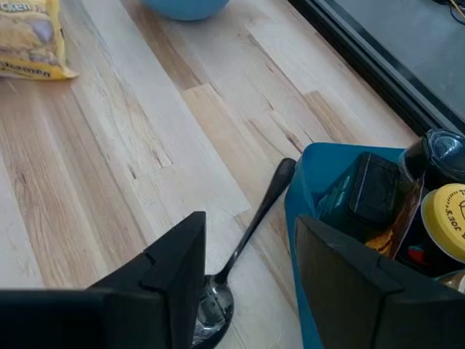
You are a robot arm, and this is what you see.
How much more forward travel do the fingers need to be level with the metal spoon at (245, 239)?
About 142 mm.
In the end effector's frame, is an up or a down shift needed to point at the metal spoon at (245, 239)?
Down.
